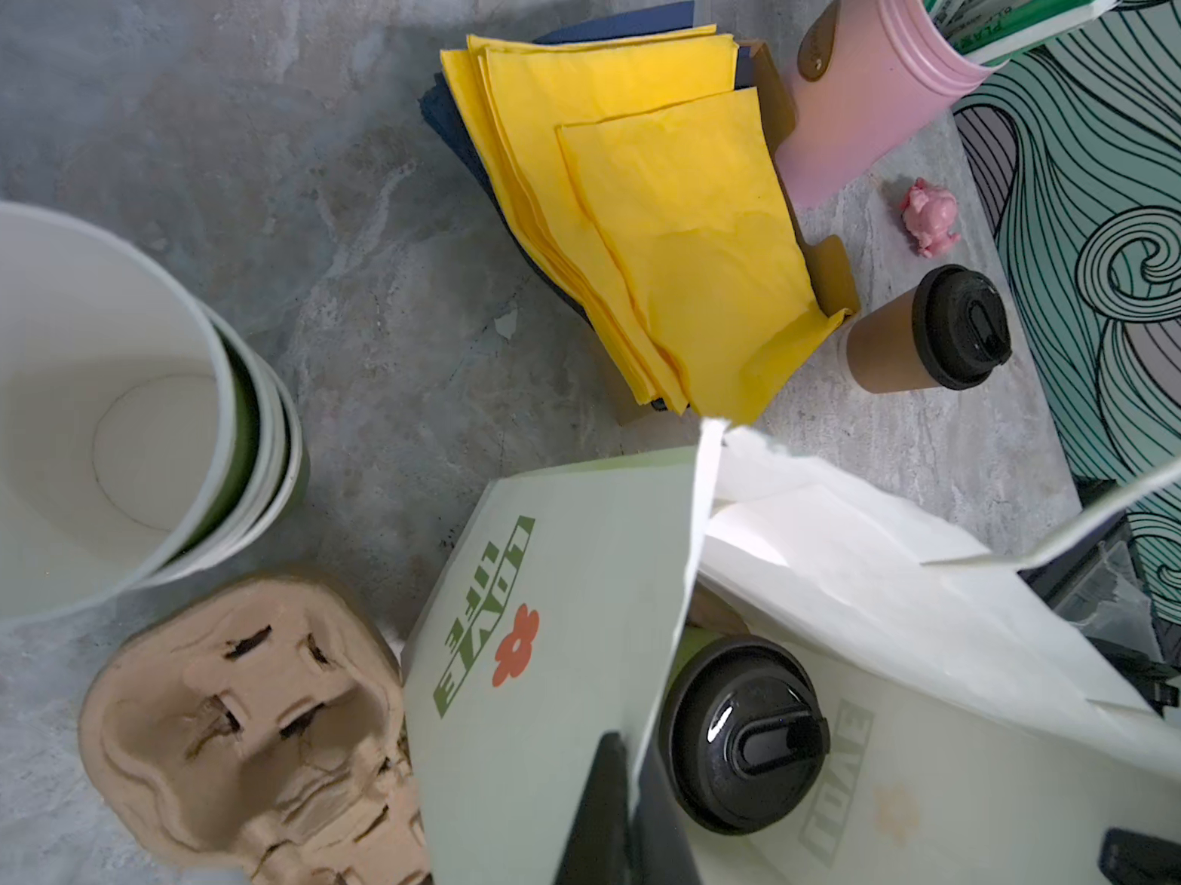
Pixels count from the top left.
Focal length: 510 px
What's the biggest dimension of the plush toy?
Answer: 69 millimeters
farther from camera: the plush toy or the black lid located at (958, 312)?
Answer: the plush toy
